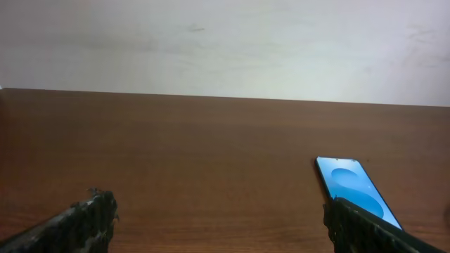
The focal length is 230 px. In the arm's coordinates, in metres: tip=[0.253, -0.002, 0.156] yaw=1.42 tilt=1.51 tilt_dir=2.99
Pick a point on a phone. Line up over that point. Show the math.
Phone: at (346, 179)
Spot straight below the gripper: below the image
Gap right in the image ≈ 0.197 m
Gap up in the image ≈ 0.201 m
Image right, in the arm's axes = (cos(yaw), sin(yaw)) = (cos(1.42), sin(1.42)) = (0.150, 0.989)
Image up, in the arm's axes = (-sin(yaw), cos(yaw)) = (-0.989, 0.150)
Move = gap right × image right + gap up × image up = 0.197 × (0.150, 0.989) + 0.201 × (-0.989, 0.150) = (-0.169, 0.225) m
Goal = tip + move = (0.253, -0.002) + (-0.169, 0.225) = (0.084, 0.223) m
Distance to move = √((-0.169)² + 0.225²) = 0.281 m
Lined up already (within 0.02 m)? 0.281 ≥ 0.02, so no
